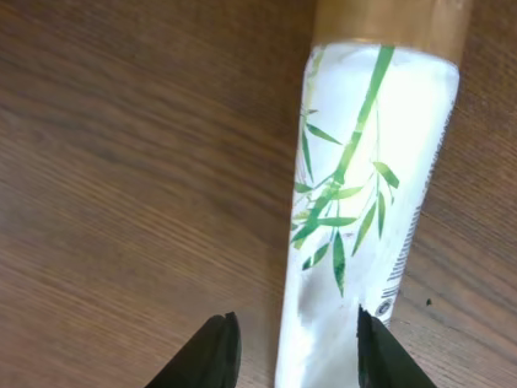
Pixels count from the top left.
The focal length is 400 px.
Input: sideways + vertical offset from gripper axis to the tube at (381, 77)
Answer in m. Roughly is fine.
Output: 0.03 to the right, then 0.05 up
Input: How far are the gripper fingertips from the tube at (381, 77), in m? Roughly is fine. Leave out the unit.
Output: 0.08
